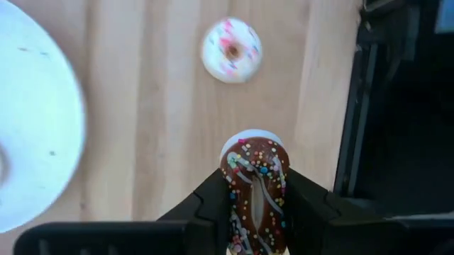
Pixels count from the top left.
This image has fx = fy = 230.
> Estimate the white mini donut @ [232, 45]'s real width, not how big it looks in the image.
Approx. 4.8 cm
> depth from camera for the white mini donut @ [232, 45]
Approx. 17.9 cm
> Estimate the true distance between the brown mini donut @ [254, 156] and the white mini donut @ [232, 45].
Approx. 12.2 cm
